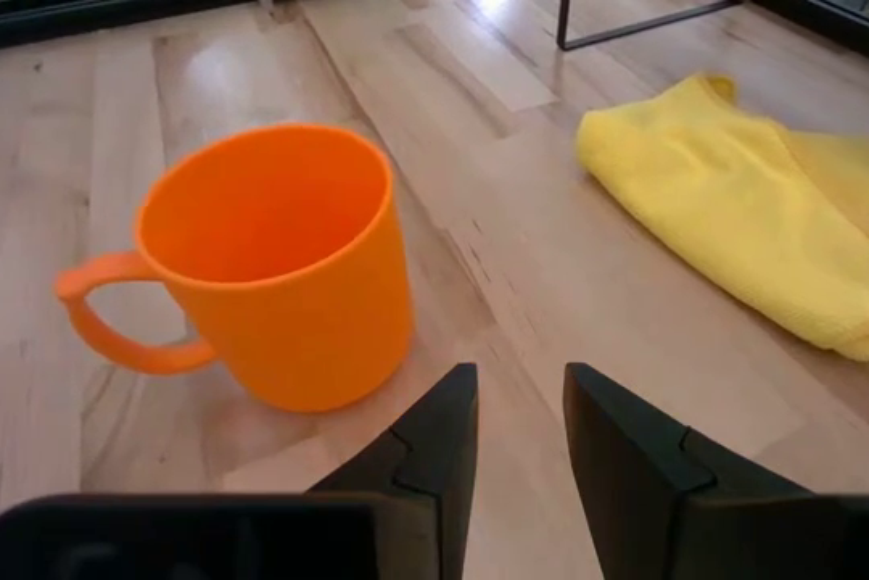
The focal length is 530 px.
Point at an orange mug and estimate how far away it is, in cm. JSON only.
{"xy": [269, 247], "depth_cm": 22.6}
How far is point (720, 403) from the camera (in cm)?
22.4
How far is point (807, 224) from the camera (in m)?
0.25
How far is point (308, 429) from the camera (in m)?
0.22
